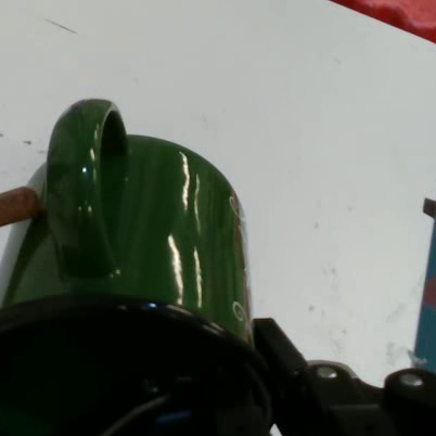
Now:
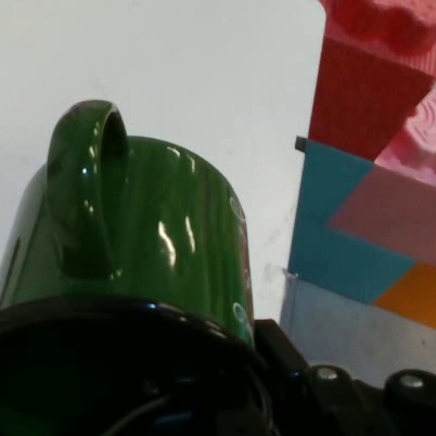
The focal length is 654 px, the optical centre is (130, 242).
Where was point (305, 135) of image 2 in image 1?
[434, 197]
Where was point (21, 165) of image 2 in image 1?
hidden
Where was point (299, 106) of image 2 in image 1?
[429, 166]
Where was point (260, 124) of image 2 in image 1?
[384, 181]
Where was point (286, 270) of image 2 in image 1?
[413, 353]
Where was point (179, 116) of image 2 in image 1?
[293, 164]
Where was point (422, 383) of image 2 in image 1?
on the gripper
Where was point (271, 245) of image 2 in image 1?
[396, 323]
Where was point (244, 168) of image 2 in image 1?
[365, 229]
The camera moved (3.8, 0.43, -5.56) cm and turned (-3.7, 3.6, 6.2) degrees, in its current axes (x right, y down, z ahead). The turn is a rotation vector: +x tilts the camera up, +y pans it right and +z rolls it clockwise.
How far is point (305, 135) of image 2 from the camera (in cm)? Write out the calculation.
Same point in image 1: (434, 197)
Lens distortion: small
Corrected for the turn = (434, 197) rotated by (3.7, -3.6, -6.2) degrees = (379, 126)
Disparity in x = 379 − 305 = 74 px
Pixels from centre = 379 − 130 = 249 px
Depth = (focal length × move right − pixels from centre × move ahead) ÷ disparity = (654 × 3.8 − 249 × (-5.56)) ÷ 74 = (2485.2 − (-1384.44)) ÷ 74 = 3869.64 ÷ 74 = 52.3 cm
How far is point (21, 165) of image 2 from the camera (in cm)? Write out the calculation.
Same point in image 1: hidden, so can't triangulate
Depth ≈ 47.0 cm
